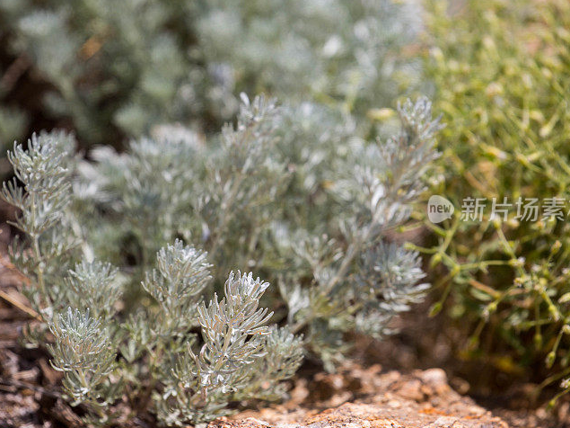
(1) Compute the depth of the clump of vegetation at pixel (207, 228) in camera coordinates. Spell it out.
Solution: Fifty-two centimetres.
